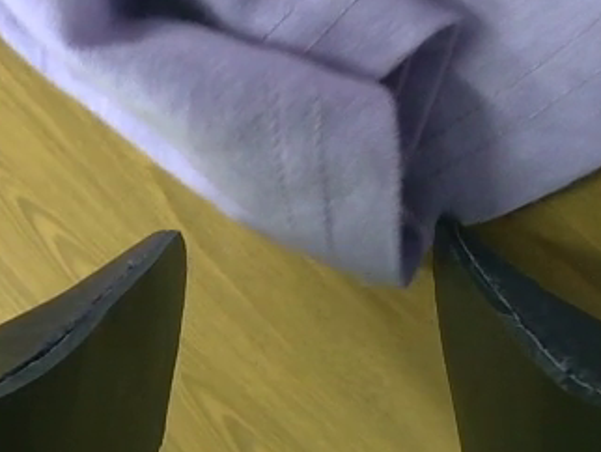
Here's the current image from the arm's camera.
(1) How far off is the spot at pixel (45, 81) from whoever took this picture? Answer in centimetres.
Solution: 22.4 centimetres
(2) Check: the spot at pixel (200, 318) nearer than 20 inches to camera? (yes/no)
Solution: yes
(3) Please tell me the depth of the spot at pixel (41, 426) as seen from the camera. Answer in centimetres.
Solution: 8.2 centimetres
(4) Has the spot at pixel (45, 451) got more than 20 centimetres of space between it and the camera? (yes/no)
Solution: no
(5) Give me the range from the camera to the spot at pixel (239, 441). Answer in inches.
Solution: 9.5 inches
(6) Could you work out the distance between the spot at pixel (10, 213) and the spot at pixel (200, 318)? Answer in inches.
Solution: 3.9 inches
